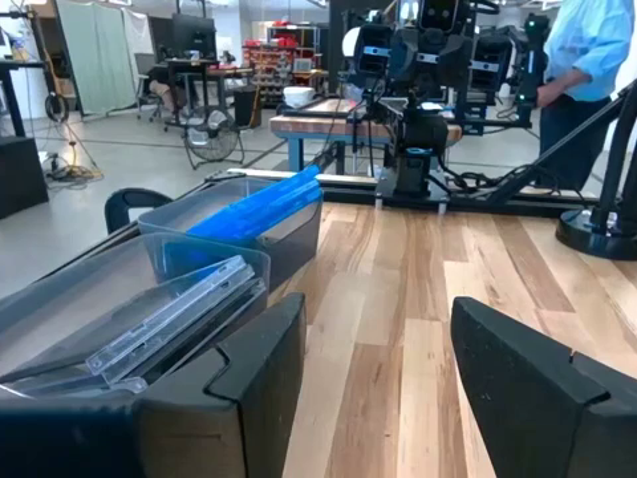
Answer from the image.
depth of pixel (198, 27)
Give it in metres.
Estimated at 4.290 metres.
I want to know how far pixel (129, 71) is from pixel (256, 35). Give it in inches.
Best guess: 52.7 inches.
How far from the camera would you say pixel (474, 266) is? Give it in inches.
Close to 19.8 inches.
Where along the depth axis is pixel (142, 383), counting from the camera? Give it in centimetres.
The camera is 24.8 centimetres from pixel (142, 383).
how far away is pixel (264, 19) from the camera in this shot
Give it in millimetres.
Around 4548 millimetres.
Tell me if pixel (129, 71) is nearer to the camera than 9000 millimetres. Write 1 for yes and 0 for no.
1
